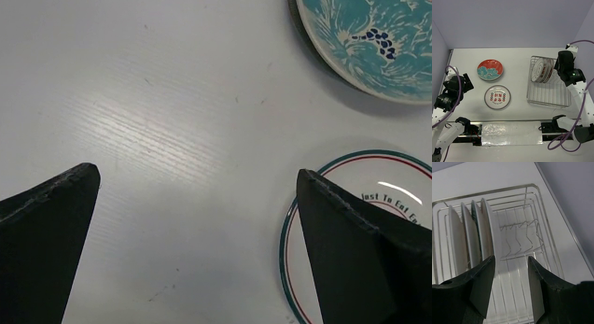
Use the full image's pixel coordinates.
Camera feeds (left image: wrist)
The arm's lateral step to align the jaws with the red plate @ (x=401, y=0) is 19.6 cm to the right.
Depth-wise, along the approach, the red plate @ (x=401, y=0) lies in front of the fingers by 25.4 cm.
